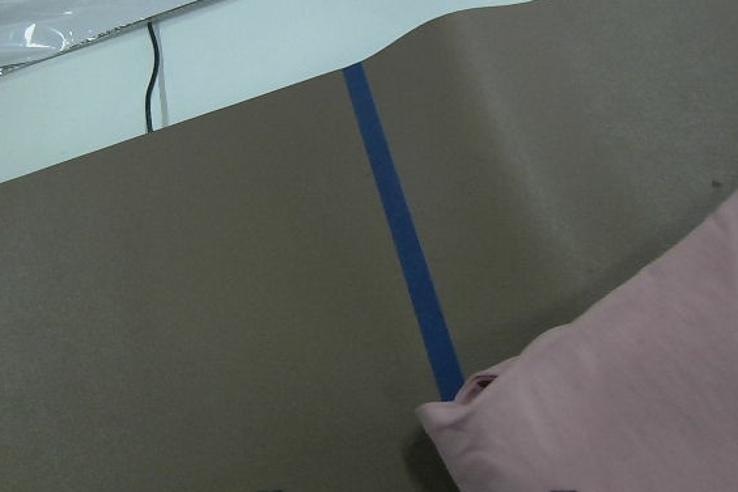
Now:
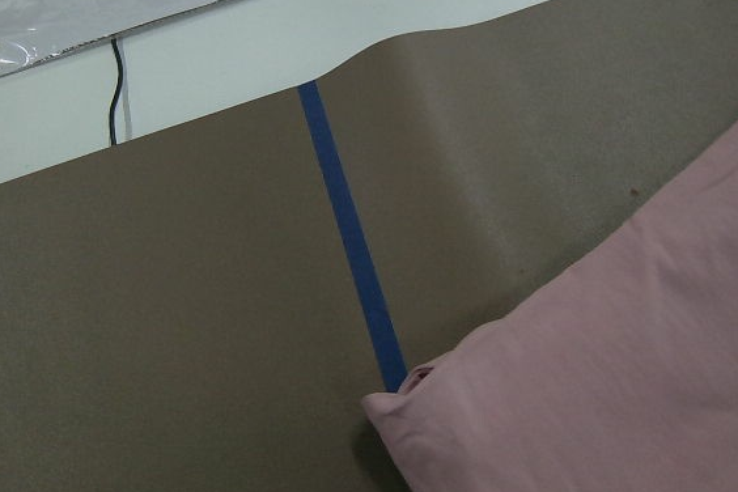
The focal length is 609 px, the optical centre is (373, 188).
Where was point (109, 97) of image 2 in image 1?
[145, 82]
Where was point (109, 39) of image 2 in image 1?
[145, 23]
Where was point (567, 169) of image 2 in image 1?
[640, 158]
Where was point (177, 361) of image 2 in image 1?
[217, 361]
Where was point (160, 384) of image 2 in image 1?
[199, 385]
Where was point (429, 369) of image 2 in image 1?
[491, 377]
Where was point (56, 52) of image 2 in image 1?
[93, 37]
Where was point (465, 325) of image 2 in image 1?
[528, 329]
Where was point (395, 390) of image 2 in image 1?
[452, 398]
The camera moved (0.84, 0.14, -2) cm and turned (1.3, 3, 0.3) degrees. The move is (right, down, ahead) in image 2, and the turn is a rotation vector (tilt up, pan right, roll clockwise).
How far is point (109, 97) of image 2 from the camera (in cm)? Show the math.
Same point in image 1: (145, 82)
Lens distortion: small
Corrected for the turn = (145, 82) rotated by (-1.3, -3, -0.3) degrees = (108, 95)
Shift in y = 95 - 97 = -2 px, too small to triangulate
Depth by eye ≈ 47.5 cm
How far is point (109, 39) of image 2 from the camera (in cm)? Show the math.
Same point in image 1: (145, 23)
Lens distortion: small
Corrected for the turn = (145, 23) rotated by (-1.3, -3, -0.3) degrees = (109, 36)
Shift in y = 36 - 39 = -3 px, too small to triangulate
Depth by eye ≈ 50.3 cm
